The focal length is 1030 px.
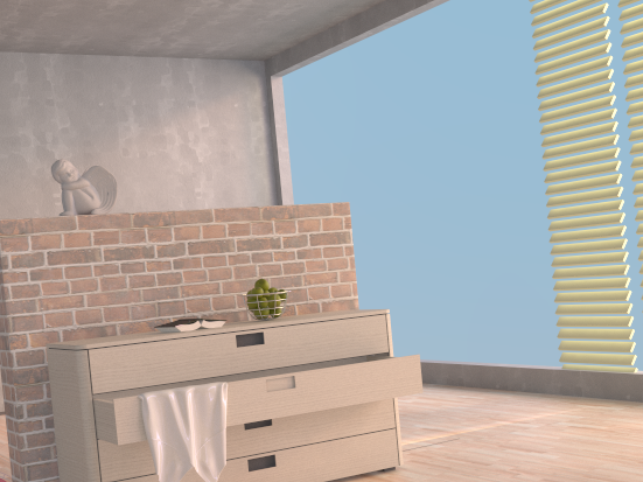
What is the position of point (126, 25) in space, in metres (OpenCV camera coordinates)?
(-1.25, -1.38, 6.89)

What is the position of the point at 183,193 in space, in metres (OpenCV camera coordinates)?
(-1.03, -0.35, 7.92)

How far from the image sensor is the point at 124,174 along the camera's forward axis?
7717 millimetres

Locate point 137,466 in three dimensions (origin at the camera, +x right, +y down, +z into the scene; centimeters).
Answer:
(-60, 73, 339)

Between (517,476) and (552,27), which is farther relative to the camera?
(552,27)

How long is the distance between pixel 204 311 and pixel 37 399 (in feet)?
2.29

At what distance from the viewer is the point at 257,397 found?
11.1 ft

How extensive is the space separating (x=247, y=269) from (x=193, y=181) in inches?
155

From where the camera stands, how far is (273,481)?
3612 mm

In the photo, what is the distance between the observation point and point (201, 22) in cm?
697

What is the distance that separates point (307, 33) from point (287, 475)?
4.48m

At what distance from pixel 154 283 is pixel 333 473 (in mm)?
977

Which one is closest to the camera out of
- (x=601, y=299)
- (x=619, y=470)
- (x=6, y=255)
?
(x=619, y=470)

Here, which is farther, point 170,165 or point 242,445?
point 170,165

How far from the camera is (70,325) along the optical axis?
378 centimetres

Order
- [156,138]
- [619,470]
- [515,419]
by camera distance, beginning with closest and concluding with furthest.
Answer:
1. [619,470]
2. [515,419]
3. [156,138]

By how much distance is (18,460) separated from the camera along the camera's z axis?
3.72 m

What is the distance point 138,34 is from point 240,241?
3.46 metres

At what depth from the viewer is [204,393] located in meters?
3.28

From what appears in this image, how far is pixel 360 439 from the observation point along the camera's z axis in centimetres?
379

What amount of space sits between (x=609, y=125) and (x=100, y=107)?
3987 mm

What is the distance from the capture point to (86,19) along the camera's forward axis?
6.67 m
